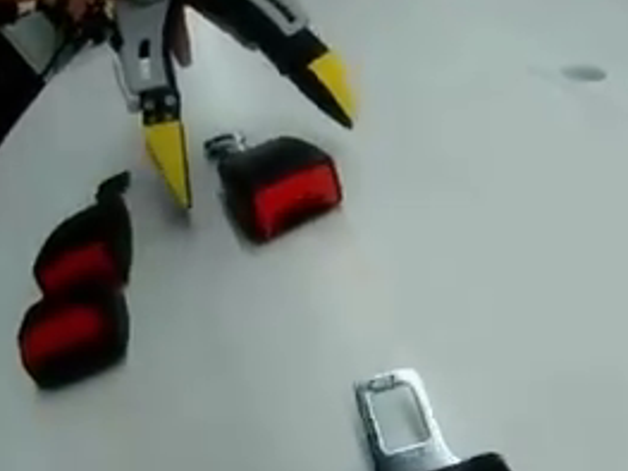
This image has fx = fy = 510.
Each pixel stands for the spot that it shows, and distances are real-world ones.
Pixel [142, 343] lies at a distance from pixel [399, 426] of about 0.13 m.
Pixel [168, 192] lies at a distance from pixel [540, 398] of about 0.27 m.
Pixel [294, 15] lies at a distance from pixel [528, 17] of about 0.39 m.
